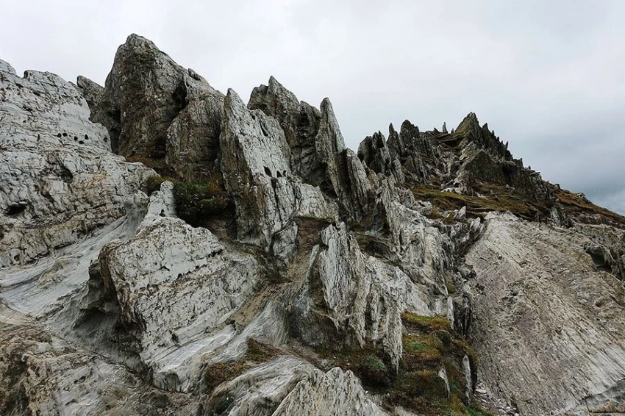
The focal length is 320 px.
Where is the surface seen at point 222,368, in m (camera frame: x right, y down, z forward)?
(-4.11, 7.34, 14.39)

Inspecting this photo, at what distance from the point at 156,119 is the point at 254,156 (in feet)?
50.9

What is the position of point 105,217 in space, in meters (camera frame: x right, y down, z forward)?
(-15.33, 0.74, 23.34)

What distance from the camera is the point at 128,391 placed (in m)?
13.7

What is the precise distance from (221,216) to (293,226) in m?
5.58

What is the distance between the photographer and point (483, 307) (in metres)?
33.0

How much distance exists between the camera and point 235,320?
1841cm

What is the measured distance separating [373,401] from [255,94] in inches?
1475

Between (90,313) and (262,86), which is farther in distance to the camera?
(262,86)

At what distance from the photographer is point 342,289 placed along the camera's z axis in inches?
820

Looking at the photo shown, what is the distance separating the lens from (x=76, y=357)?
14344 mm

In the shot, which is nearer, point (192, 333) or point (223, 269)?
point (192, 333)

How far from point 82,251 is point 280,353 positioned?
48.8ft

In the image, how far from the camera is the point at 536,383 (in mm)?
23625

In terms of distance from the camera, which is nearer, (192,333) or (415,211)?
(192,333)

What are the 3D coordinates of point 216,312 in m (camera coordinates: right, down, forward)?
(-5.58, 6.06, 18.34)

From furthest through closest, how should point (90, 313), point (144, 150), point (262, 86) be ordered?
point (262, 86) → point (144, 150) → point (90, 313)

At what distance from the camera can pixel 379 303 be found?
2208 cm

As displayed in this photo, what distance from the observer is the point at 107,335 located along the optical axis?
15945 millimetres

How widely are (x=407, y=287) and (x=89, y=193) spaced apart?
91.3 feet

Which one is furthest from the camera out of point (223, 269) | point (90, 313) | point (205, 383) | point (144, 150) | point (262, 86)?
point (262, 86)

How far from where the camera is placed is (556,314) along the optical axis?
28312 mm

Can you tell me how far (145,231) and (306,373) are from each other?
11779 millimetres
